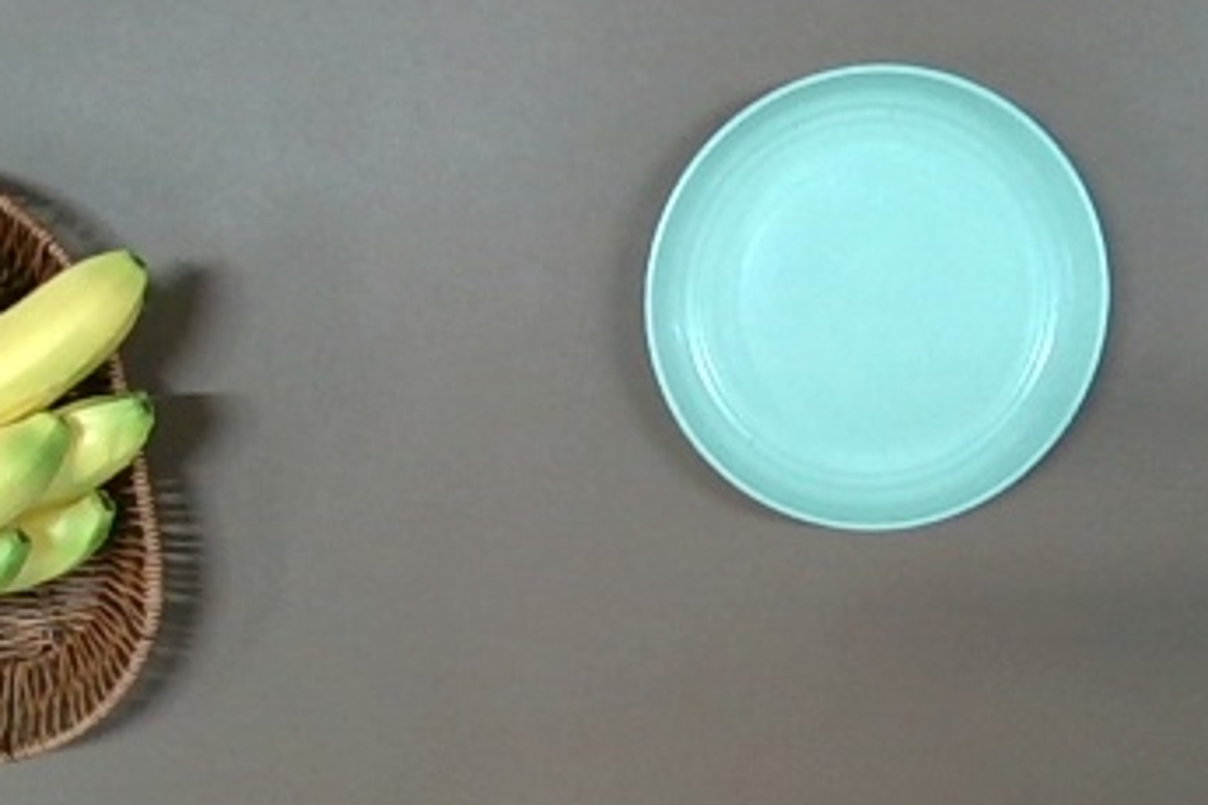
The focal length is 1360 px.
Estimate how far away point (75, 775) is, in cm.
67.8
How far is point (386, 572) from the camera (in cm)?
64.9
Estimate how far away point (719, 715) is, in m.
0.66
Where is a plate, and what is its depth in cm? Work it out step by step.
Pixel: (877, 260)
Opposite edges: (646, 297), (1108, 297)
Size in the image = 1108 − 646 = 462 px
Actual size ≈ 20.0 cm
Depth = focal length × actual size / size in the image = 1360 × 20.0 / 462 = 58.9 cm
